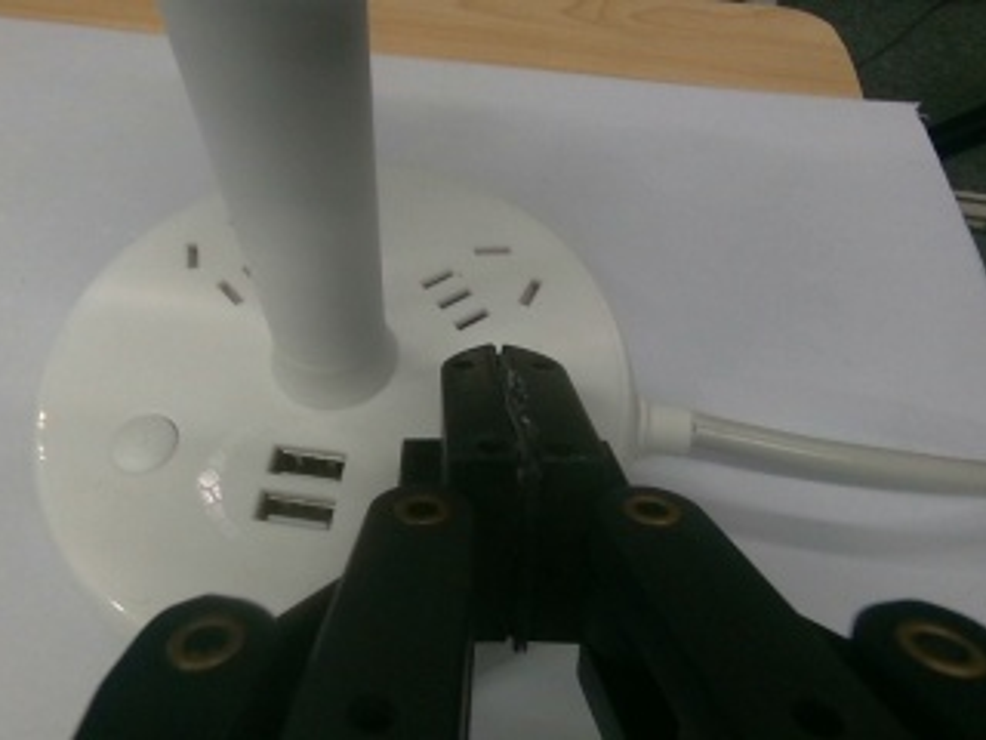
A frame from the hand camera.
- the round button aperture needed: 0.012 m
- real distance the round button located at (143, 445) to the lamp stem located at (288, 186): 0.062 m
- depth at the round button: 0.123 m
